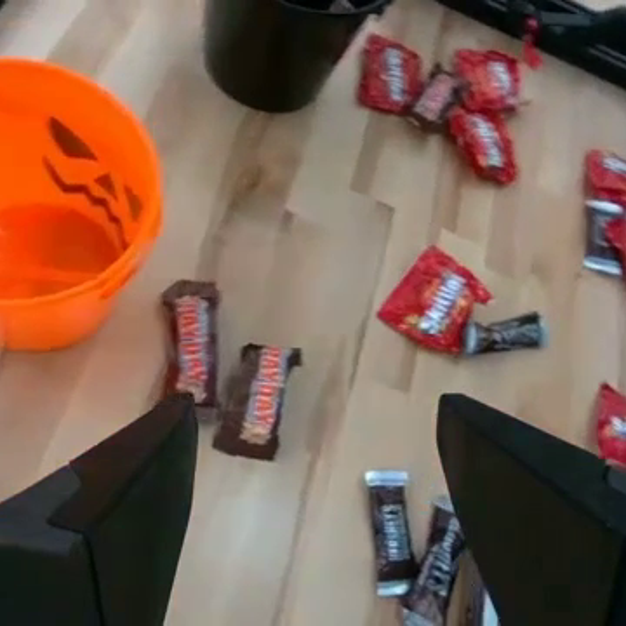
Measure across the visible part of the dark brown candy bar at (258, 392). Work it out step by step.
Real size: about 7.3 cm
Endpoints: (242, 453), (271, 346)
Apparent size = sqrt((271 - 242)^2 + (453 - 346)^2) = 111 px
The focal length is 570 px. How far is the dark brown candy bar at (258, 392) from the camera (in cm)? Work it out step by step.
Distance from the camera = focal length * real size / apparent size = 570 * 7.3 / 111 = 37.5 cm
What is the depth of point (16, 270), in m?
0.37
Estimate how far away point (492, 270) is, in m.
0.48
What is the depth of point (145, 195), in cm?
31.5
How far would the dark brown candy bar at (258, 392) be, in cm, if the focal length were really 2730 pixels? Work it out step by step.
Distance from the camera = focal length * real size / apparent size = 2730 * 7.3 / 111 = 179.5 cm
